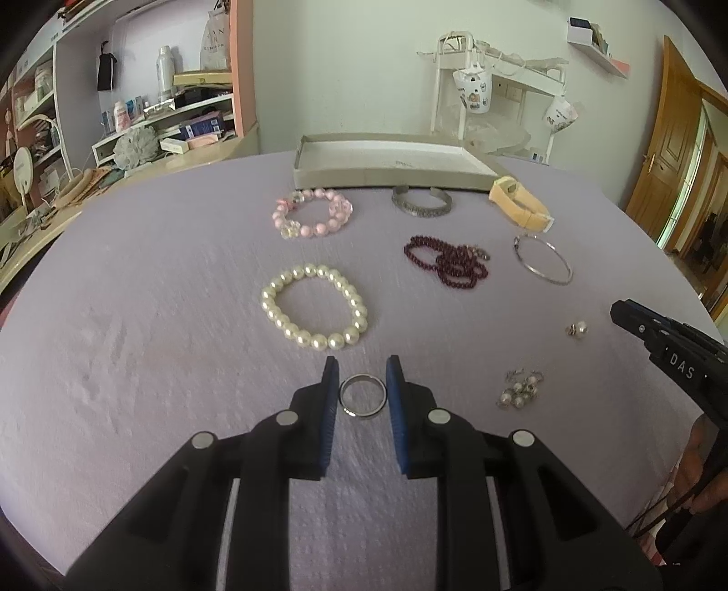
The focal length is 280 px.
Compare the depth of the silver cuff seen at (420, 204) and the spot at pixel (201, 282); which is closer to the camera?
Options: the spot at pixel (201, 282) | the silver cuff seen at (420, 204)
the spot at pixel (201, 282)

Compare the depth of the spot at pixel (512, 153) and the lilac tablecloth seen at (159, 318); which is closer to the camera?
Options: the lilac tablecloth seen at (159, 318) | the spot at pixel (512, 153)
the lilac tablecloth seen at (159, 318)

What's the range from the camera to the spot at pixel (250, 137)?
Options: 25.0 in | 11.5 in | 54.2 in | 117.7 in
25.0 in

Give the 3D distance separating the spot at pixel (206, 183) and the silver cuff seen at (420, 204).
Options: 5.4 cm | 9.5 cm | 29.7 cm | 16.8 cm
29.7 cm

